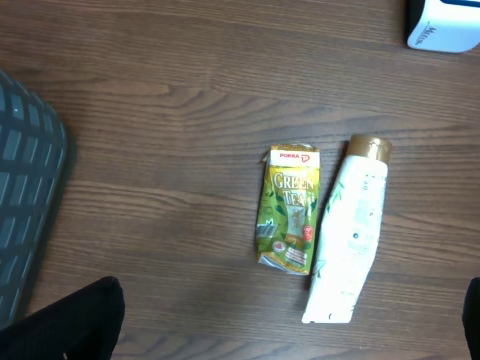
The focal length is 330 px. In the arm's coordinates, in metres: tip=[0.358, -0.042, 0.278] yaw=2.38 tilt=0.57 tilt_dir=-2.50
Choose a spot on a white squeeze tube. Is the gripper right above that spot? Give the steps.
White squeeze tube: at (352, 215)
Going straight down, the gripper lands at: (260, 237)
Offset right in the image ≈ 0.097 m
Offset up in the image ≈ 0.025 m
Image right, in the arm's axes = (cos(yaw), sin(yaw)) = (cos(2.38), sin(2.38)) = (-0.724, 0.690)
Image up, in the arm's axes = (-sin(yaw), cos(yaw)) = (-0.690, -0.724)
Move = offset right * image right + offset up * image up = 0.097 * (-0.724, 0.690) + 0.025 * (-0.690, -0.724) = (-0.087, 0.049) m
New position = tip + move = (0.358, -0.042) + (-0.087, 0.049) = (0.271, 0.007) m
Distance to move = sqrt((-0.087)^2 + 0.049^2) = 0.100 m
Lined up (within 0.02 m)? 0.100 >= 0.02, so no
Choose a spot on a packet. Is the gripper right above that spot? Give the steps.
Packet: at (288, 209)
Going straight down, the gripper lands at: (260, 237)
Offset right in the image ≈ 0.027 m
Offset up in the image ≈ 0.030 m
Image right, in the arm's axes = (cos(yaw), sin(yaw)) = (cos(2.38), sin(2.38)) = (-0.724, 0.690)
Image up, in the arm's axes = (-sin(yaw), cos(yaw)) = (-0.690, -0.724)
Move = offset right * image right + offset up * image up = 0.027 * (-0.724, 0.690) + 0.030 * (-0.690, -0.724) = (-0.040, -0.003) m
New position = tip + move = (0.358, -0.042) + (-0.040, -0.003) = (0.318, -0.045) m
Distance to move = sqrt((-0.040)^2 + (-0.003)^2) = 0.040 m
Lined up (within 0.02 m)? 0.040 >= 0.02, so no
